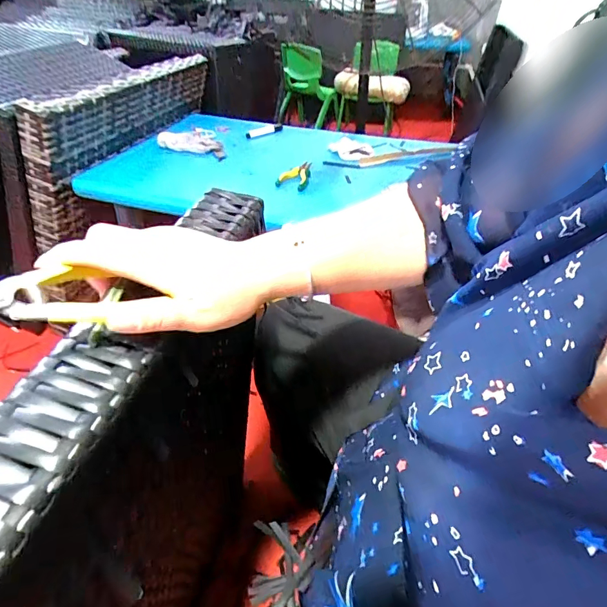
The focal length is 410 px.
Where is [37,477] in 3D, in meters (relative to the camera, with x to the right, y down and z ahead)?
(-0.132, 0.086, 0.204)

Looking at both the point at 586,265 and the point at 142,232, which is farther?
the point at 142,232

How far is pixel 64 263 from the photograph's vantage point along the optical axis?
0.897 feet

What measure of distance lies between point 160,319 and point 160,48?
1866 mm

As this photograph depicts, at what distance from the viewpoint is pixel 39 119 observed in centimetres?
83.6

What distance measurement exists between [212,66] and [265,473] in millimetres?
1355

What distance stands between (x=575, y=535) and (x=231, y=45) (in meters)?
1.647

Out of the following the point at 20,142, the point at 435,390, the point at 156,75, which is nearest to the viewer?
the point at 435,390

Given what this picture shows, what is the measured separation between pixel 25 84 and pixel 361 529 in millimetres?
1209

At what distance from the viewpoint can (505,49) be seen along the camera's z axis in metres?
1.916

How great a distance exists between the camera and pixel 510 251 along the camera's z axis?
25.5 centimetres

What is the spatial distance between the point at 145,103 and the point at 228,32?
52.7 centimetres

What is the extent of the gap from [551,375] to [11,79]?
4.134 feet

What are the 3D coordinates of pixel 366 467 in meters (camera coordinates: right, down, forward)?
(0.058, 0.149, 0.373)

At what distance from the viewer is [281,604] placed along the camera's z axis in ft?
1.379

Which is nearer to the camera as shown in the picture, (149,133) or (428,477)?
(428,477)

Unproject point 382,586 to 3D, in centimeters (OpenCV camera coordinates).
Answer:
(5.7, 20.4, 29.7)

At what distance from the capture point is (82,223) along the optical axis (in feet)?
3.479

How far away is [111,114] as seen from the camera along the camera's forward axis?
3.347ft

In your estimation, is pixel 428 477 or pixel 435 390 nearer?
pixel 428 477

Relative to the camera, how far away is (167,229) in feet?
1.053

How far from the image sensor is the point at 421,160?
3.706 ft

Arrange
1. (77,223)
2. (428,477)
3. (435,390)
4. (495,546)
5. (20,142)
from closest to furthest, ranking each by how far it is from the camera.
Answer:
(495,546)
(428,477)
(435,390)
(20,142)
(77,223)
